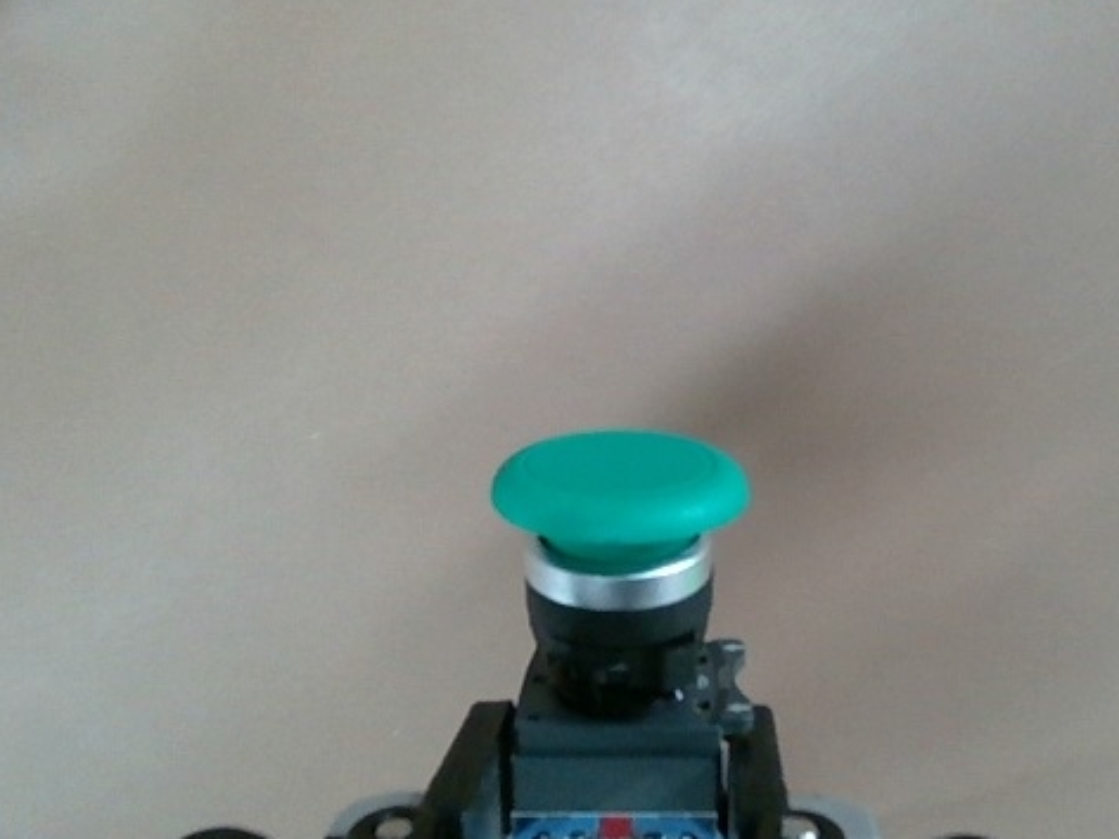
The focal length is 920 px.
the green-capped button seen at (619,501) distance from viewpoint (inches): 5
